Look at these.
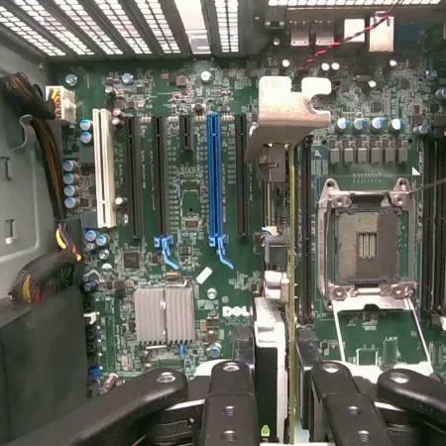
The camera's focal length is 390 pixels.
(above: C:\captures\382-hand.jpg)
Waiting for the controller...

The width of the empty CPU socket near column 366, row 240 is 5 cm.
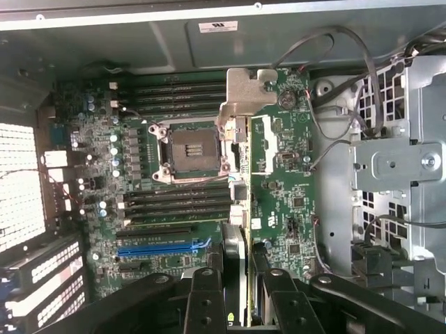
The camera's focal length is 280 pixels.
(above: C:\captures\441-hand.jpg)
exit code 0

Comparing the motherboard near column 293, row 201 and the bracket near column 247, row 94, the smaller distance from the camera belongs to the bracket.
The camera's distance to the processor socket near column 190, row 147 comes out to 32 cm.
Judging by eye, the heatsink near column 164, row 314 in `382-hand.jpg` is 30 cm from the camera.
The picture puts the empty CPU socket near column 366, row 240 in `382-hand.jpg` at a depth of 30 cm.
